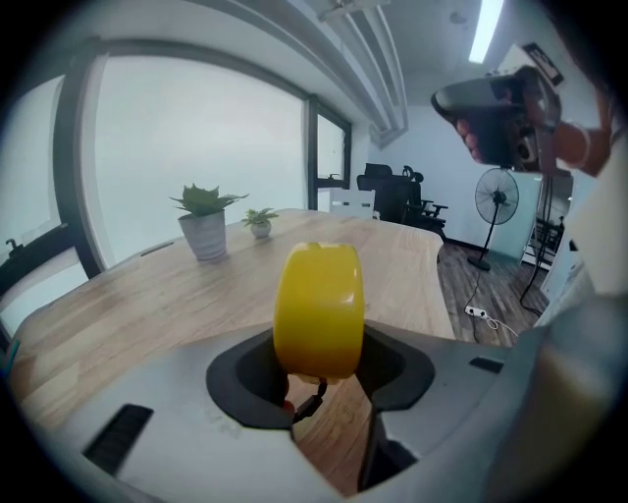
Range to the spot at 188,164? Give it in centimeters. ~58.4 centimeters
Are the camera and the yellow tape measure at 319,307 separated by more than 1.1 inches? yes
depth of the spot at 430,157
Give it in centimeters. ~189.4 centimeters
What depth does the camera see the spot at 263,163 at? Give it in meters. ~0.976 meters
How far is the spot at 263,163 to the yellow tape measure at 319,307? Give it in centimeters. ~120.4 centimeters
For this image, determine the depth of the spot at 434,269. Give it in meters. ~0.261 meters
